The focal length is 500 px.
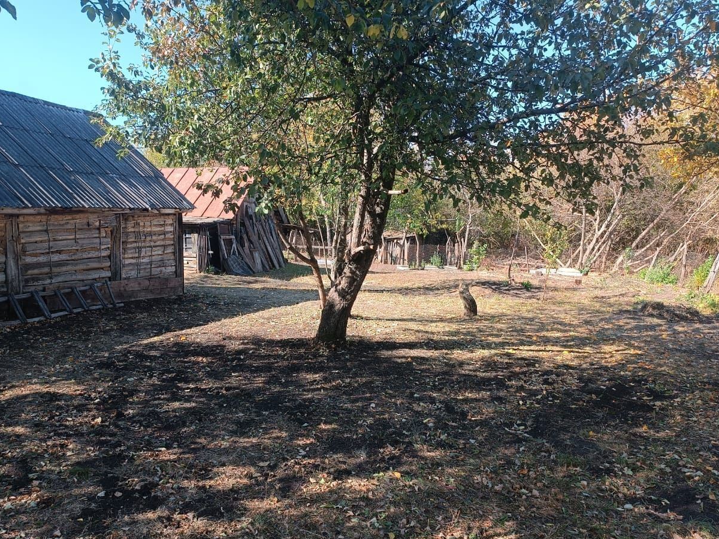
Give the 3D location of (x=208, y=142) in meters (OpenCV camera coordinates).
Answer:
(-2.01, -1.68, 6.66)

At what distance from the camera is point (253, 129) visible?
713cm

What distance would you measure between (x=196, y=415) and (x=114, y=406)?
1040 mm

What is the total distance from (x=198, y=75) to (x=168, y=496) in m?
5.81

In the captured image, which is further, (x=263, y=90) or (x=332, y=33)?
(x=263, y=90)

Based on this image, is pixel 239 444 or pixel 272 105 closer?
pixel 239 444

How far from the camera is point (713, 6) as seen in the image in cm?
554

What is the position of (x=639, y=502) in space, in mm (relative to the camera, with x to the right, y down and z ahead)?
(2232, 1863, 3976)

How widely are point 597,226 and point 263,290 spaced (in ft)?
47.8

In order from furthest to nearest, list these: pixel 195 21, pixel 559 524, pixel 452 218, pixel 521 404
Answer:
pixel 452 218, pixel 195 21, pixel 521 404, pixel 559 524

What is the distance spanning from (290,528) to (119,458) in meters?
1.90

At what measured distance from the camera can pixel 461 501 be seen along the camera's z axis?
12.9 ft

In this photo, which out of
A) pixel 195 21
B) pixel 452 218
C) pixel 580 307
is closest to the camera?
pixel 195 21

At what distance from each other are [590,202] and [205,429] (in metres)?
5.39

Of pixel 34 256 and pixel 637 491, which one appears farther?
pixel 34 256

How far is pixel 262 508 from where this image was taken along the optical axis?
3743mm

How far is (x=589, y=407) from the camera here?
19.9 feet

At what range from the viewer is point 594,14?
20.0 feet

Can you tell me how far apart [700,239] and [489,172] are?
20618 mm

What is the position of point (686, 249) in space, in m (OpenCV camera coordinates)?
(12.72, -0.78, 19.36)

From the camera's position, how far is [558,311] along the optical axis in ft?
44.3

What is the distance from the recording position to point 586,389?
6.76 m

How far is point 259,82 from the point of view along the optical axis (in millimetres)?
6460
